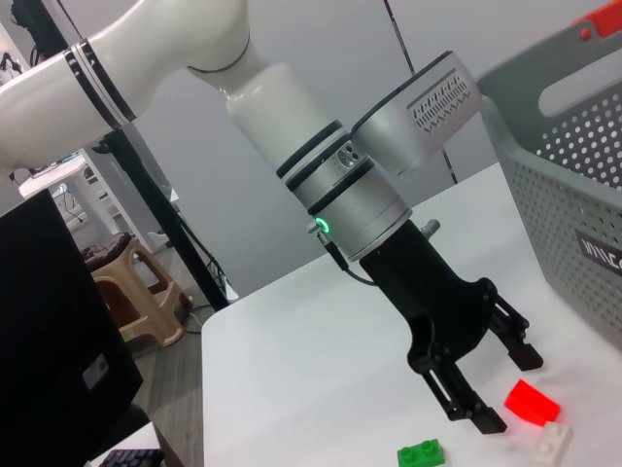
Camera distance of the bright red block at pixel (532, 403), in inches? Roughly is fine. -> 16 inches
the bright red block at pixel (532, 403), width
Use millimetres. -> 23 millimetres
